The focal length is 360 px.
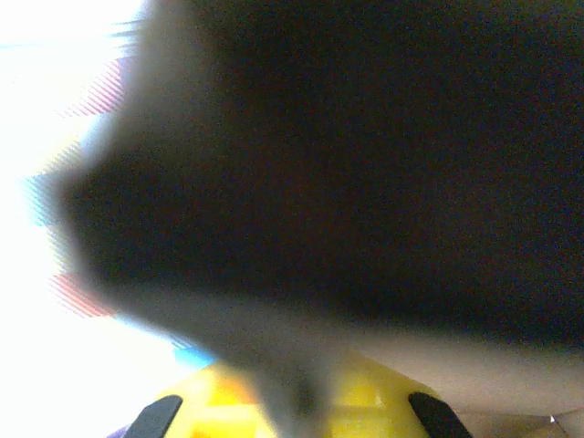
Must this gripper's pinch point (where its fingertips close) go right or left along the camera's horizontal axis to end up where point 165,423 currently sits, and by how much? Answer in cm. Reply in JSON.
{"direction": "left", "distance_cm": 2.0}

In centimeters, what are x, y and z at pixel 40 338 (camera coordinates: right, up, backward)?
(-42.9, -20.6, -61.6)

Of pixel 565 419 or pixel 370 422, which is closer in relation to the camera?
pixel 370 422

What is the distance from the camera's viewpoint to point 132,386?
64.8 cm

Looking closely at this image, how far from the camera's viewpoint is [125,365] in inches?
25.30

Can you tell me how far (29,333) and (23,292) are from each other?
0.241 feet

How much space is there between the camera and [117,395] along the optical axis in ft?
2.117

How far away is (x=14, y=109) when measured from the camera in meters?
0.574

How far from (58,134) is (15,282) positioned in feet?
0.851

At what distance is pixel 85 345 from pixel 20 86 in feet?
1.466

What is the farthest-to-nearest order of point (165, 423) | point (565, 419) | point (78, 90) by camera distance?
point (78, 90), point (565, 419), point (165, 423)

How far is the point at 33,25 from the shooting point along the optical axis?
0.540m

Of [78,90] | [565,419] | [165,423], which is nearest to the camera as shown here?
[165,423]

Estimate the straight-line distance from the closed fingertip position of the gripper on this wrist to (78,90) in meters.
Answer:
0.656

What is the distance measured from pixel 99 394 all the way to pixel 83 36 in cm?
61.6

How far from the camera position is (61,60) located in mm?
576

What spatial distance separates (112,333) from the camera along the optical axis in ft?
2.079

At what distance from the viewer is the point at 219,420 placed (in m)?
0.059

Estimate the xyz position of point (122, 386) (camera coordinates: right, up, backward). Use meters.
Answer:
(-0.300, -0.302, -0.645)

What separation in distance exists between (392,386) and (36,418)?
0.793 metres

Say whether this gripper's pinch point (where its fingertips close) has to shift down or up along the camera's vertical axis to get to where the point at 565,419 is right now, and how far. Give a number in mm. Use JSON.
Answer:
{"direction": "down", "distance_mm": 73}

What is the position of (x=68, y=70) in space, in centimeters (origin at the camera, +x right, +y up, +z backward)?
(-36.0, 24.6, -58.3)

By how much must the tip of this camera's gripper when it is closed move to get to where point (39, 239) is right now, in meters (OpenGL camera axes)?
(-0.418, 0.003, -0.503)

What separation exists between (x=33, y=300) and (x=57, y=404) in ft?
0.634

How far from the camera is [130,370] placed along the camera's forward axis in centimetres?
64.5
